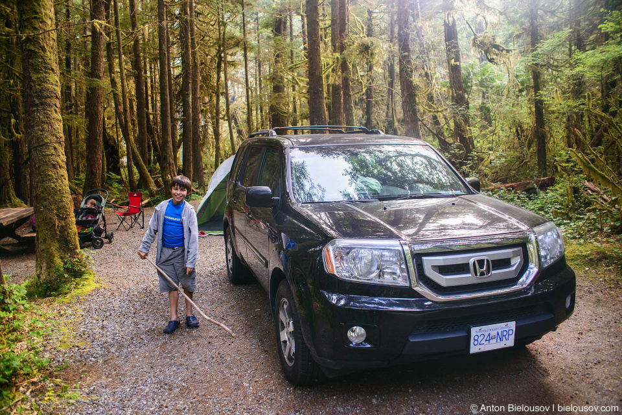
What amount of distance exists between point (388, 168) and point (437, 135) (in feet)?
45.6

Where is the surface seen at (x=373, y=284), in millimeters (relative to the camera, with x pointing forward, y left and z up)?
(2814, -420, -520)

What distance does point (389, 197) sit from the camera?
3977mm

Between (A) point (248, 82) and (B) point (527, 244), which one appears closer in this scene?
(B) point (527, 244)

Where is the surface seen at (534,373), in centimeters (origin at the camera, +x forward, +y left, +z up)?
(347, -185, -138)

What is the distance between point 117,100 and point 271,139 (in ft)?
47.6

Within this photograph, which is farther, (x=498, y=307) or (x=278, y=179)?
(x=278, y=179)

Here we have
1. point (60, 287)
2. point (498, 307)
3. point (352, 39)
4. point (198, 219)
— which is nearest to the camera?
point (498, 307)

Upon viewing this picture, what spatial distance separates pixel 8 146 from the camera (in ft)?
48.6

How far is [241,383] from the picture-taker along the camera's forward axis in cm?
356

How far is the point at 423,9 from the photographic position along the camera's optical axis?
65.0 feet

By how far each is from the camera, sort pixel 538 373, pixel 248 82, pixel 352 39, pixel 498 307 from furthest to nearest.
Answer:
pixel 248 82
pixel 352 39
pixel 538 373
pixel 498 307

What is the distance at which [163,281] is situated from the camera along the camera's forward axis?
15.7ft

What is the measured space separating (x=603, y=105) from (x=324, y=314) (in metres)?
11.8

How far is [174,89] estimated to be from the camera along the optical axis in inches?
975

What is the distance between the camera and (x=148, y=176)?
18.1m

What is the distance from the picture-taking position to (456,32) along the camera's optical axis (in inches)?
715

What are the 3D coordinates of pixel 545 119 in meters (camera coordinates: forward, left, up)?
(14.23, -7.96, 2.98)

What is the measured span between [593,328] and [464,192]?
1.95 metres

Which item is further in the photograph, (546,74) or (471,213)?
(546,74)

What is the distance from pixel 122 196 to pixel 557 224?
17744 millimetres

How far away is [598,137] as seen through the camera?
11.0 meters

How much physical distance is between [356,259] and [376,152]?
1.89 m
